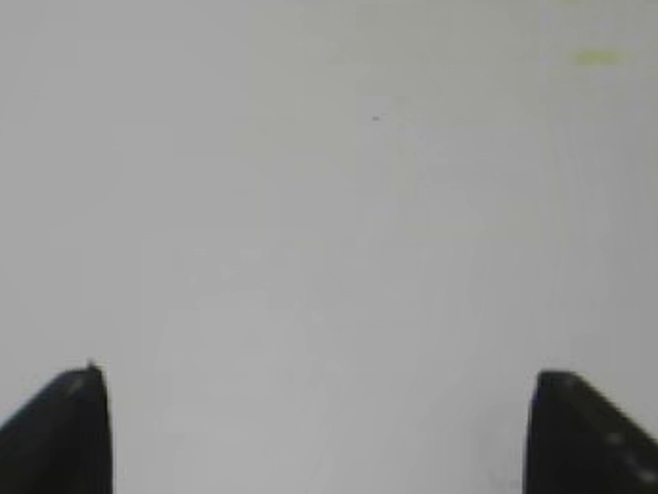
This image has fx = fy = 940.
Could you estimate how far the spot at pixel 609,100 is from the camera in centimetres? Roughly is fine. Just the number.
Answer: 43
How far away from the viewer does the spot at pixel 318,215 sit in centimetres? Roughly is fine. Just the number.
Answer: 40
Tell me the distance between the camera and the spot at pixel 567,184. Answer in centimetres. Roughly is fine. Just the number.
Answer: 41
Calculate the distance from the spot at pixel 429,224 to the spot at pixel 609,100. Answer in centimetres. Roughly is fine. Just the number.
Answer: 11
What's the distance from my viewpoint to the spot at pixel 197,265 in centimetres? Roughly is fine. Just the number.
Answer: 39
